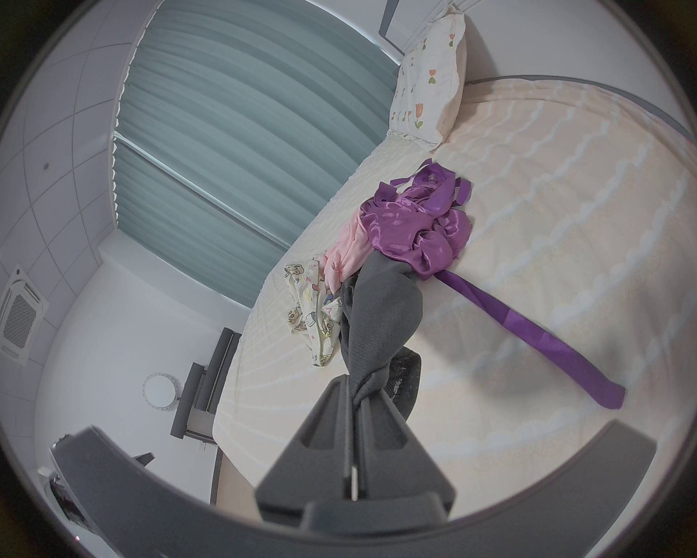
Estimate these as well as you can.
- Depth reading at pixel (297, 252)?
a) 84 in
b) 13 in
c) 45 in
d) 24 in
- c) 45 in
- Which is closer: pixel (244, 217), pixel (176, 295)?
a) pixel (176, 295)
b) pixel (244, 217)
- b) pixel (244, 217)
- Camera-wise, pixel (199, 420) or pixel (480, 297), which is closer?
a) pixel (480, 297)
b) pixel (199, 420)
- a) pixel (480, 297)
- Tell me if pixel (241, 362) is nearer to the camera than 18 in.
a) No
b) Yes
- a) No
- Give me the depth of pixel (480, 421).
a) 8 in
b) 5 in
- b) 5 in
